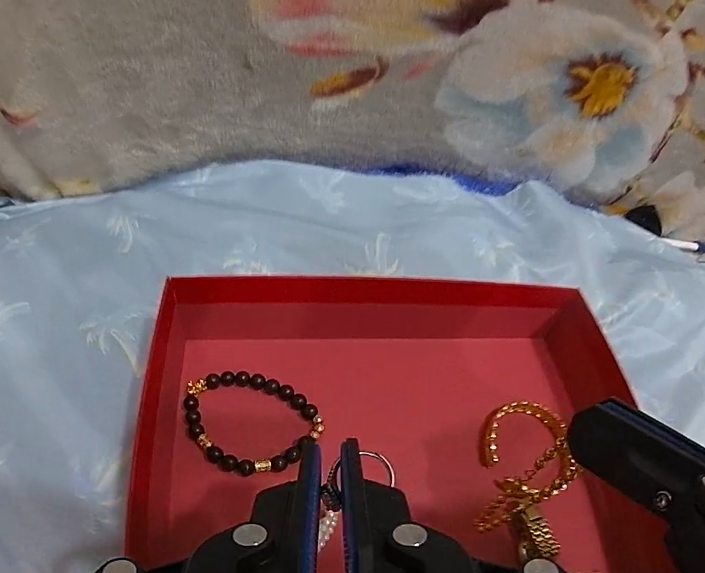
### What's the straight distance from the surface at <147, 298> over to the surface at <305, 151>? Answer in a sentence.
Measured point to point, the surface at <147, 298> and the surface at <305, 151> are 17.0 centimeters apart.

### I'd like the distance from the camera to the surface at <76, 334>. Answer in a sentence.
In camera coordinates, the surface at <76, 334> has a depth of 20.8 centimeters.

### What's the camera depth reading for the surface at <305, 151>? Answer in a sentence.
From where the picture was taken, the surface at <305, 151> is about 32.7 centimeters away.

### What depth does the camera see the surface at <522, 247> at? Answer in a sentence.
The surface at <522, 247> appears at a camera distance of 28.8 centimeters.

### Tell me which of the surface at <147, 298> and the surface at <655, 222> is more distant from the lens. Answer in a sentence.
Between the surface at <147, 298> and the surface at <655, 222>, the one lying at greater depth is the surface at <655, 222>.

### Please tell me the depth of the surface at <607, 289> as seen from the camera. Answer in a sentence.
Measured from the camera, the surface at <607, 289> is 29.0 centimeters away.

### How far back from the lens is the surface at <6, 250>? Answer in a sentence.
The picture puts the surface at <6, 250> at a depth of 23.9 centimeters.

